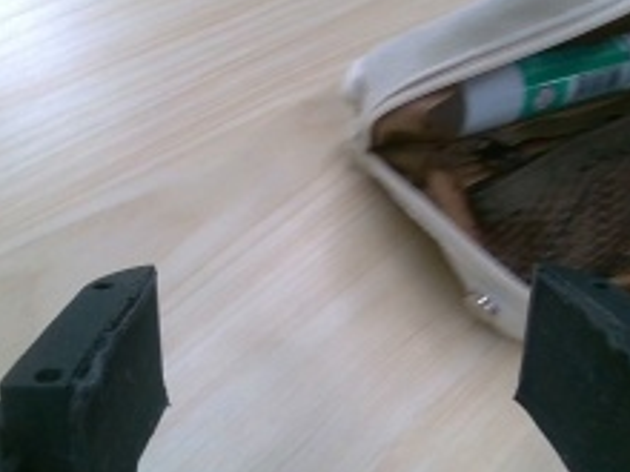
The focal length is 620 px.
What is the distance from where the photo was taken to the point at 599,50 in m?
0.237

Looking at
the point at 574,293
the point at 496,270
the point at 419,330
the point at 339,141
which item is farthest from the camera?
the point at 339,141

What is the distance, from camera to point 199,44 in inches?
10.16

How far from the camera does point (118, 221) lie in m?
0.198

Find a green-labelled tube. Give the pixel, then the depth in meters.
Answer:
(556, 81), 0.224 meters

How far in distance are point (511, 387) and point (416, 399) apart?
30 millimetres

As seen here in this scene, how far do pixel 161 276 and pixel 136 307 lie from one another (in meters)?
0.102

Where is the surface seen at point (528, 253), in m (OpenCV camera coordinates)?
(0.059, 0.005, 0.176)

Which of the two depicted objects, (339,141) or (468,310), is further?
(339,141)

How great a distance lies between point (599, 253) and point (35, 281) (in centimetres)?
16.9

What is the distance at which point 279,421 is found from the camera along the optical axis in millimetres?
166

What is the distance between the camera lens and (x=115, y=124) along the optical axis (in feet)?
0.732

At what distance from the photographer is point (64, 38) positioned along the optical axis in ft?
0.811

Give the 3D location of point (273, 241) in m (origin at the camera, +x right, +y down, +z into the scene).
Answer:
(-0.014, 0.002, 0.202)

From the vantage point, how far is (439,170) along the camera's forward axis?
0.582ft

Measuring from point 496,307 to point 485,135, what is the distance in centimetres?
5.3

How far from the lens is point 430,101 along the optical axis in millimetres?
165
